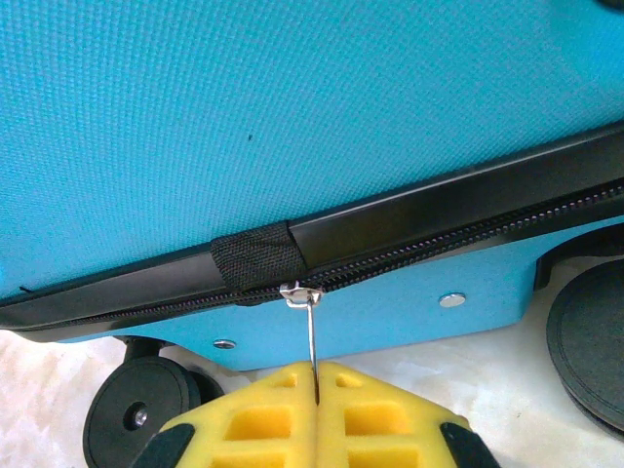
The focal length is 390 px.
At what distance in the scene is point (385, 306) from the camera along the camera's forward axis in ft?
0.48

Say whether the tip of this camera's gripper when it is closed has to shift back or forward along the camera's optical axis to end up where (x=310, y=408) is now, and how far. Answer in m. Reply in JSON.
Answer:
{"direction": "back", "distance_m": 0.025}

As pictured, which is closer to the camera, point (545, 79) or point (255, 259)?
point (545, 79)

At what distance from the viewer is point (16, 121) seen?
0.07m

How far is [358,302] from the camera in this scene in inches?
5.64

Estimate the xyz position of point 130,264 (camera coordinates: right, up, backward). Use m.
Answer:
(-0.051, -0.007, -0.106)

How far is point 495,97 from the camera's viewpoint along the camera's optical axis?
7.4 centimetres

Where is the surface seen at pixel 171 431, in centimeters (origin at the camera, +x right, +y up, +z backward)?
(-2.3, -3.1, -6.2)

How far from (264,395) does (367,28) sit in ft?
0.22

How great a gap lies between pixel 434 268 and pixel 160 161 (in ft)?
0.29

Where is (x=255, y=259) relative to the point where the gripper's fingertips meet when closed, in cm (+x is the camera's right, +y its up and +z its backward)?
(-1.4, 3.0, -0.1)

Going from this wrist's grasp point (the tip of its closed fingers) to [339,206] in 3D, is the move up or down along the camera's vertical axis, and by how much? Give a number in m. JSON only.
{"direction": "up", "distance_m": 0.043}

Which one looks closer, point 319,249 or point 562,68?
point 562,68

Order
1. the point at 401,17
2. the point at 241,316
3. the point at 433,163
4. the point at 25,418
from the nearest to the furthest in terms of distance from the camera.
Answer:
1. the point at 401,17
2. the point at 433,163
3. the point at 241,316
4. the point at 25,418

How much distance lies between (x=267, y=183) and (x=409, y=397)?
0.05 metres

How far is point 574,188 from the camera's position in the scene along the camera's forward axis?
0.284ft

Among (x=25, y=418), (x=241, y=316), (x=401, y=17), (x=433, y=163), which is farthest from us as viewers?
(x=25, y=418)

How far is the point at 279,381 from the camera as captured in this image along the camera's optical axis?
0.262ft

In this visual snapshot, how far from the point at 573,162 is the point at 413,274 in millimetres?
57

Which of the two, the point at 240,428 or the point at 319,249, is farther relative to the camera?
the point at 319,249

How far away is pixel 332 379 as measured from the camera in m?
0.08

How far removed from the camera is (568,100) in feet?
0.24

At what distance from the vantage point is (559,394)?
0.16 meters

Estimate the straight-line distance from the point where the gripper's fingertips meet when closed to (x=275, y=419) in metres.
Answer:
0.02

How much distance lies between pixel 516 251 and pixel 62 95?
0.403ft

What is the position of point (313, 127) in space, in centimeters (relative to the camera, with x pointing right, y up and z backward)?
(0.0, 2.1, -7.2)

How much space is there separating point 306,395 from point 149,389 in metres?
0.15
